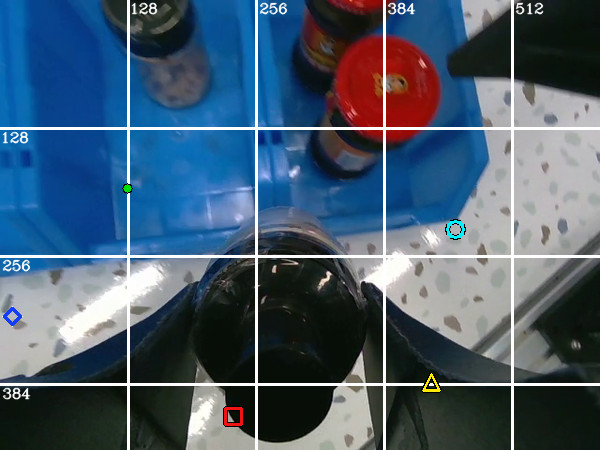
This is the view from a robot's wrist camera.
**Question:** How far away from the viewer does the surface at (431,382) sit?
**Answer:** ~6.3 cm.

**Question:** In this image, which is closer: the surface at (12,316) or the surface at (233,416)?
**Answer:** The surface at (233,416).

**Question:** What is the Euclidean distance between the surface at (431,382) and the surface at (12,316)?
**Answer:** ~37.1 cm.

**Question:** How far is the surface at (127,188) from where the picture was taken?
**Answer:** ~32.7 cm.

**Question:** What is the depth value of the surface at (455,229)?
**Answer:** ~36.2 cm.

